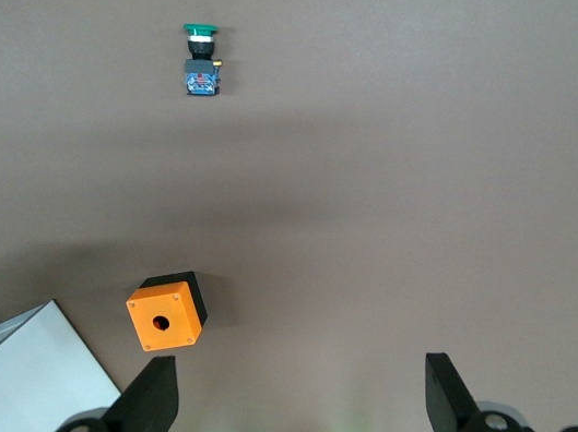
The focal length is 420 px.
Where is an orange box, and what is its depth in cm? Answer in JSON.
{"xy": [167, 309], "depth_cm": 54.0}
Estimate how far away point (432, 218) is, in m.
0.570
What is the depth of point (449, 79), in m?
0.515
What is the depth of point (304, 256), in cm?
58.7
